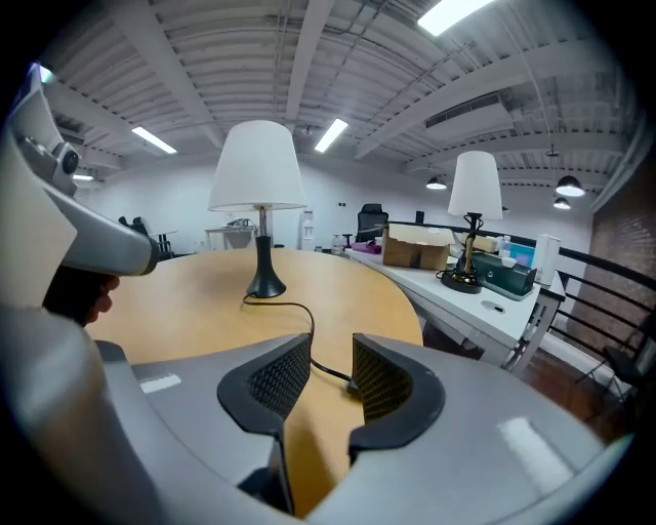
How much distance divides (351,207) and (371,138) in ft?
6.097

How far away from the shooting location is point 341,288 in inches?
16.09

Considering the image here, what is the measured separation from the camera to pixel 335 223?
424.6cm

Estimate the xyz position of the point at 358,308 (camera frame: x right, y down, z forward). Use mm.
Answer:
(60, 107, 316)

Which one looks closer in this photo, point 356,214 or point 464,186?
point 464,186

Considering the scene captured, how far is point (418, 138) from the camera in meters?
2.749

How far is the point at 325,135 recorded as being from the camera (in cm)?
222.4

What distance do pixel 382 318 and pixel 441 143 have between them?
4435 mm

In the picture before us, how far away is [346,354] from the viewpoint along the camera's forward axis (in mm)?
194

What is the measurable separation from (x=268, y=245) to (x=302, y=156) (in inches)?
162.66

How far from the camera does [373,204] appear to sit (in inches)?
92.20

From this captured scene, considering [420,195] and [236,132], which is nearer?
[236,132]

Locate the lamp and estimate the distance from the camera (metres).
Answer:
(256, 169), 0.227 metres

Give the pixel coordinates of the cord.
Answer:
(312, 322)

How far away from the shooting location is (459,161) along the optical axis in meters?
0.313

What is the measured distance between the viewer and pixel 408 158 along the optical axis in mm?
3891

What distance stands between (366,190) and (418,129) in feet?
6.884

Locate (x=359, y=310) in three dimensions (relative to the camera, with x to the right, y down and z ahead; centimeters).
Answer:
(6.1, 10.9, 30.7)
